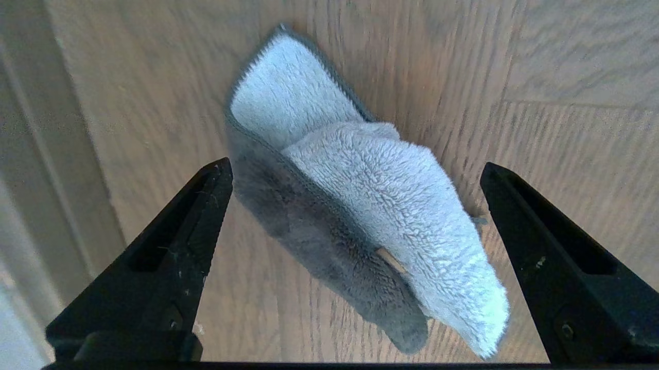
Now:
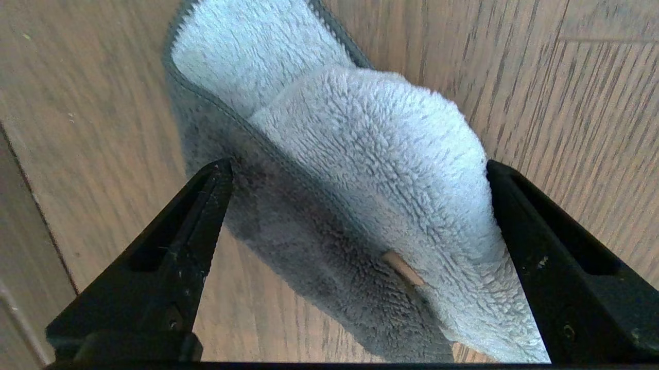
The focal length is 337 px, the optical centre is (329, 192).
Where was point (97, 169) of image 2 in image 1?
[161, 182]
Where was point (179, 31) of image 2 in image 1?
[235, 90]
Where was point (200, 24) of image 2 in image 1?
[249, 85]
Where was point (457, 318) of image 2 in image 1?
[426, 297]
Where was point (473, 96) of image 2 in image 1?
[444, 137]
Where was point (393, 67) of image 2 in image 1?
[386, 116]
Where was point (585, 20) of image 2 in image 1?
[521, 89]
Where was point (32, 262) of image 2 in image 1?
[105, 251]
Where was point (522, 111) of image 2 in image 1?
[480, 147]
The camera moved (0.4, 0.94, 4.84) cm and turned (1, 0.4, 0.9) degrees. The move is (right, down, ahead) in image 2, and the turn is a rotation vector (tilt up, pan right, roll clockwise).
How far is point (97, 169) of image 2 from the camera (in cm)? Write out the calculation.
Match in image 1: (161, 182)
Lens distortion: small
Corrected for the turn = (161, 182) rotated by (-1, -0.4, -0.9) degrees = (158, 191)
Parallax in x = 158 - 97 = 61 px
Pixels from centre = 158 - 329 = -171 px
Depth = (focal length * move right - pixels from centre * move ahead) / parallax = (337 * 0.4 - (-171) * 4.84) / 61 = (134.8 - (-827.64)) / 61 = 962.44 / 61 = 15.8 cm
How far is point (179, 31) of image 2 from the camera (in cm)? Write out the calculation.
Match in image 1: (235, 90)
Lens distortion: small
Corrected for the turn = (235, 90) rotated by (-1, -0.4, -0.9) degrees = (231, 98)
Parallax in y = 98 - 31 = 67 px
Pixels from centre = 98 - 192 = -94 px
Depth = (focal length * move down - pixels from centre * move ahead) / parallax = (337 * 0.94 - (-94) * 4.84) / 67 = (316.78 - (-454.96)) / 67 = 771.74 / 67 = 11.5 cm
